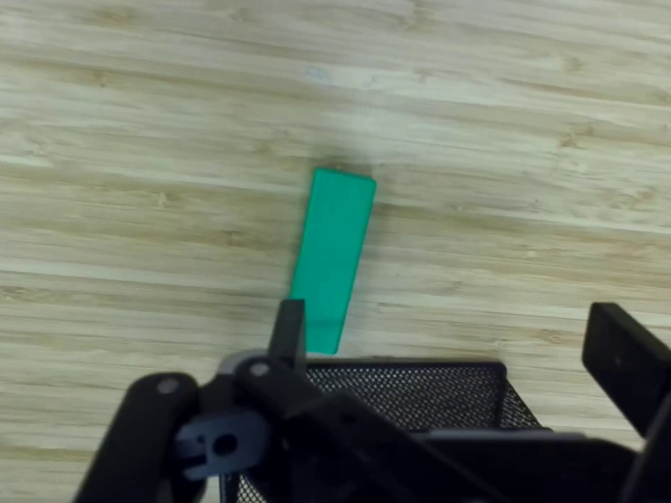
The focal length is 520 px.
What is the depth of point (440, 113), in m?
0.247
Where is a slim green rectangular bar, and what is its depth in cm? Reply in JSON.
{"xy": [341, 198], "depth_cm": 23.4}
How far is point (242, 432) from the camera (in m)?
0.114
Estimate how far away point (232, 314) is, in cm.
26.3
